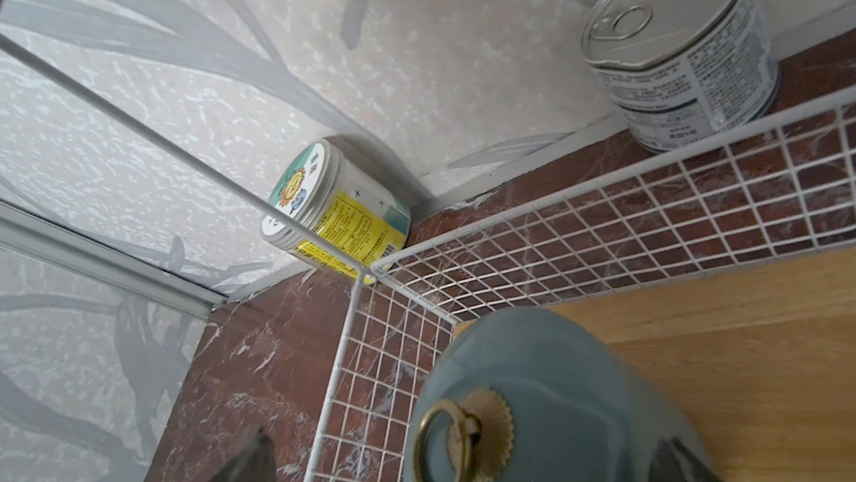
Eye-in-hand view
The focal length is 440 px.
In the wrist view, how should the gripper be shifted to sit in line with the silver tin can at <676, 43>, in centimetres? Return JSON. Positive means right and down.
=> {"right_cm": 9.1, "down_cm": -6.0}
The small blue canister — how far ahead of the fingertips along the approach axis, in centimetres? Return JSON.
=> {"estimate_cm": 1.3}
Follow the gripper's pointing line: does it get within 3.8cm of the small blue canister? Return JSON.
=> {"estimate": true}
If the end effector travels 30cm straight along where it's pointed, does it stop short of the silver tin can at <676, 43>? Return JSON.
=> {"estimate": false}
